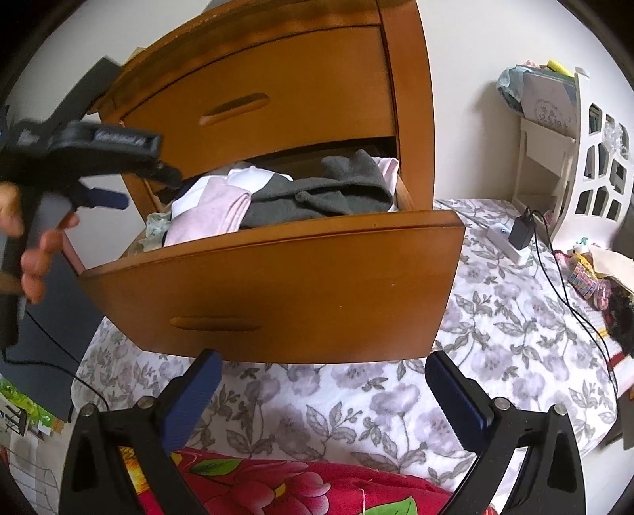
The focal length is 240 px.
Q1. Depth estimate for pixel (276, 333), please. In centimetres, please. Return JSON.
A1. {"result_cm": 19.7}

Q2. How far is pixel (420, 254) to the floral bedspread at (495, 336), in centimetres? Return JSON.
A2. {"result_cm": 31.8}

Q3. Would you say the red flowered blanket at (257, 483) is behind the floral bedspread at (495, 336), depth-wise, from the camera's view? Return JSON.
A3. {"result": false}

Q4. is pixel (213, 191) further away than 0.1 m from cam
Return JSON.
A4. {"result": true}

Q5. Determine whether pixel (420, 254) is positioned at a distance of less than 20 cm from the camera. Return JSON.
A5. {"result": true}

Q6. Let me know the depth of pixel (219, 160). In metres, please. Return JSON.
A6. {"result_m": 0.285}

